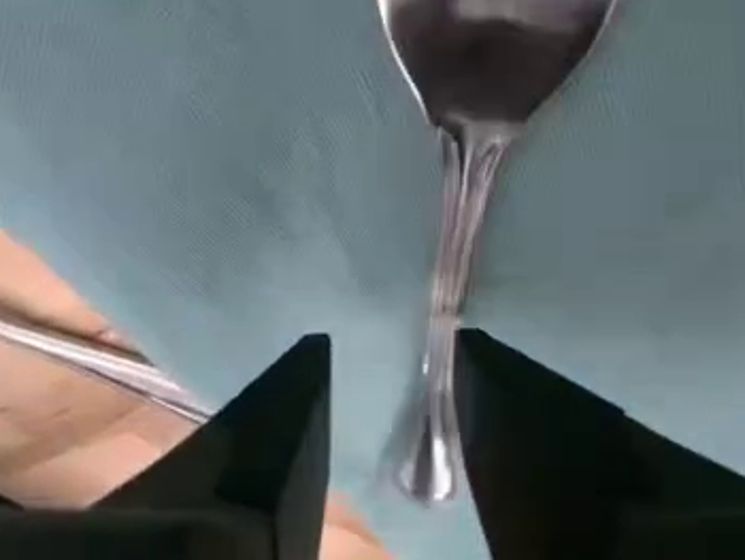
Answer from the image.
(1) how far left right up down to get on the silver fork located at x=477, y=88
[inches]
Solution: right by 0.4 / up by 1.7
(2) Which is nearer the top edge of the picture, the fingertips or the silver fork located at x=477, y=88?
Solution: the silver fork located at x=477, y=88
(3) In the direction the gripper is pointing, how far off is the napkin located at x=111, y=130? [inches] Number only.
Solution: 0.4
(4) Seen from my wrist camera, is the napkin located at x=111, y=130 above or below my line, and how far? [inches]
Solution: up by 1.4
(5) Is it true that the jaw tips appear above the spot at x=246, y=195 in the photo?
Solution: no
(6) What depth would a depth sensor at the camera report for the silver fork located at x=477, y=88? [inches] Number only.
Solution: 3.5
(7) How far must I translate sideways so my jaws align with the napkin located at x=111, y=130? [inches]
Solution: left by 1.7
